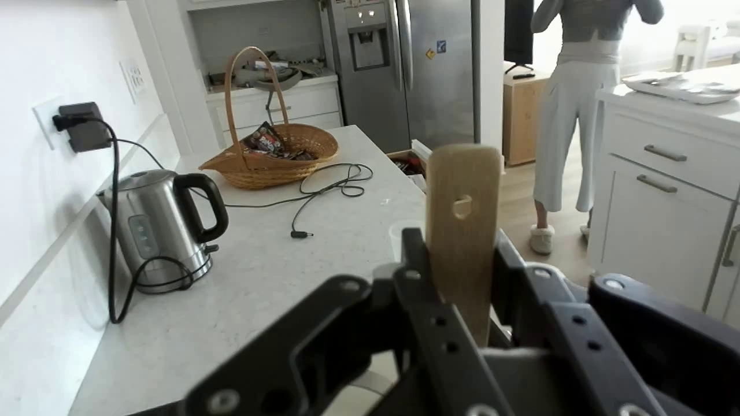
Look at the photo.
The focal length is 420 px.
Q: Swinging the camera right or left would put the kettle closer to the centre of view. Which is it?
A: left
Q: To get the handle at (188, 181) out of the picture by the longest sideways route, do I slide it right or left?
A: right
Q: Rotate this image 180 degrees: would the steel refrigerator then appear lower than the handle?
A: yes
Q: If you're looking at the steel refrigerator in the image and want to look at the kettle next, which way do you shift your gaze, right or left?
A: left
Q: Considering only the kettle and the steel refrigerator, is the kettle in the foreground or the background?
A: the foreground
